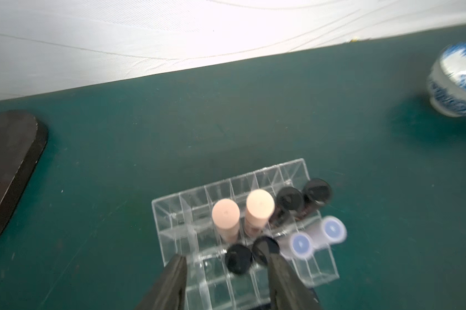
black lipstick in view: Yep
